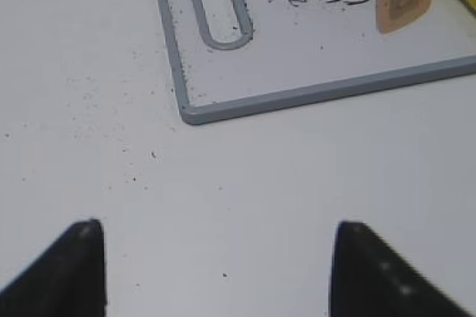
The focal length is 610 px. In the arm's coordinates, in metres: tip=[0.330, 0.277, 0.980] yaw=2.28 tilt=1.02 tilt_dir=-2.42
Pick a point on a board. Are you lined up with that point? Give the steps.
Board: at (177, 59)
Where the gripper would land if lowered straight down: below the image
Error right in the image ≈ -0.031 m
Error up in the image ≈ 0.263 m
Image right, in the arm's axes = (cos(yaw), sin(yaw)) = (cos(2.28), sin(2.28)) = (-0.651, 0.759)
Image up, in the arm's axes = (-sin(yaw), cos(yaw)) = (-0.759, -0.651)
Move = error right × image right + error up × image up = -0.031 × (-0.651, 0.759) + 0.263 × (-0.759, -0.651) = (-0.179, -0.195) m
Target = tip + move = (0.330, 0.277) + (-0.179, -0.195) = (0.151, 0.082) m
Length of the move = √((-0.179)² + (-0.195)²) = 0.265 m
Lined up (within 0.02 m)? 0.265 ≥ 0.02, so no
